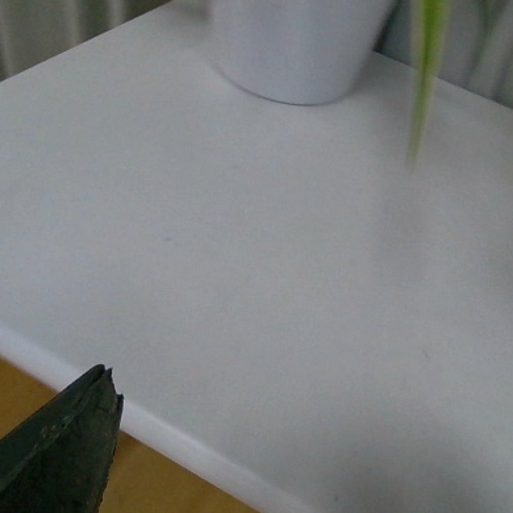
fingers to the white pot at (297,24) forward along the gripper's axis:
37 centimeters.
wrist cam up-down from the gripper's centerline to the white pot at (297,24):
4 centimeters up.
